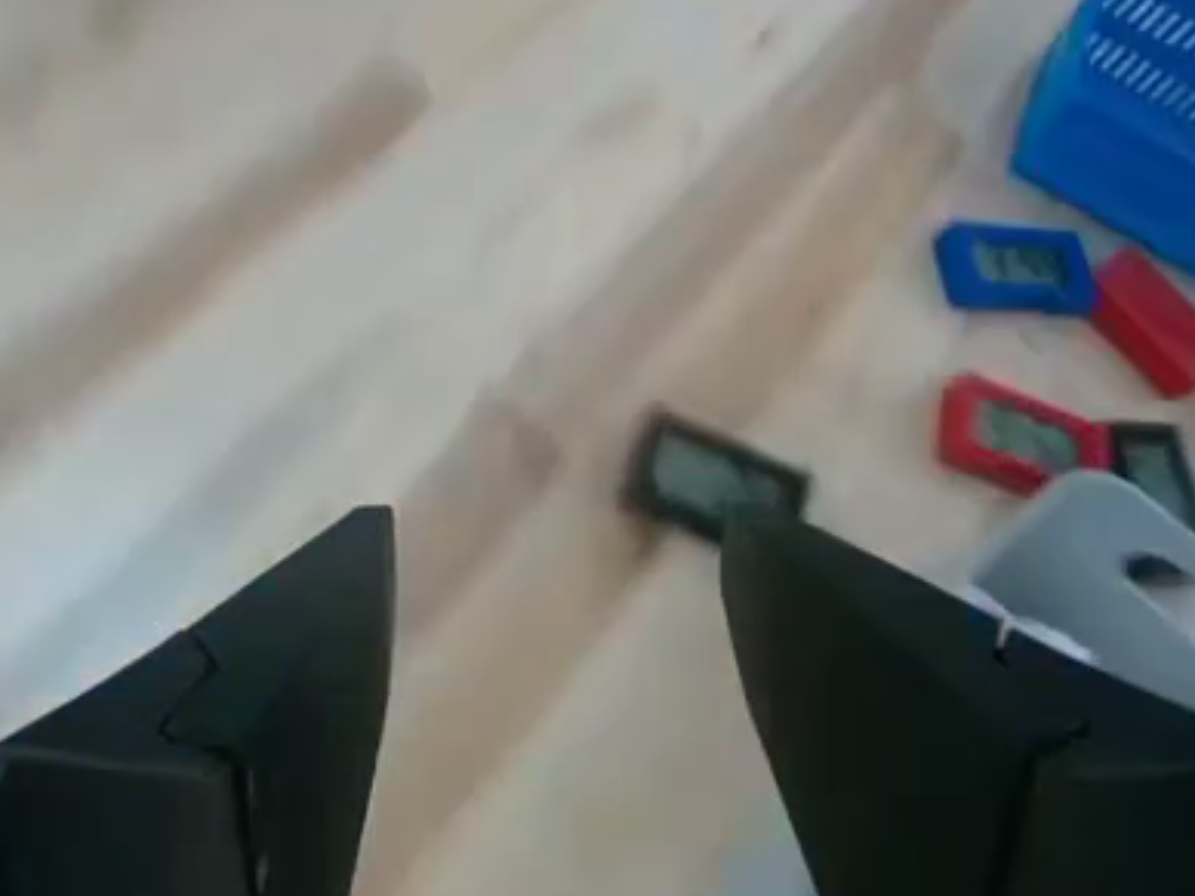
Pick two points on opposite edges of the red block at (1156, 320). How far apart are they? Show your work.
Physical span ≈ 3.5 cm
Edges: (1124, 354), (1180, 297)
Span in the image = √((1180 − 1124)² + (354 − 297)²) = 80 px
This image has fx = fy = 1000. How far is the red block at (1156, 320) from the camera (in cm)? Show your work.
Depth = focal length × physical span / span in the image = 1000 × 3.5 / 80 = 43.8 cm
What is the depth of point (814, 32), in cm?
47.7
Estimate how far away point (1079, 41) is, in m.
0.430
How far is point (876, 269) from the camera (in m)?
0.423
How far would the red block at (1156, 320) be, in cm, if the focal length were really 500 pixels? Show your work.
Depth = focal length × physical span / span in the image = 500 × 3.5 / 80 = 21.9 cm
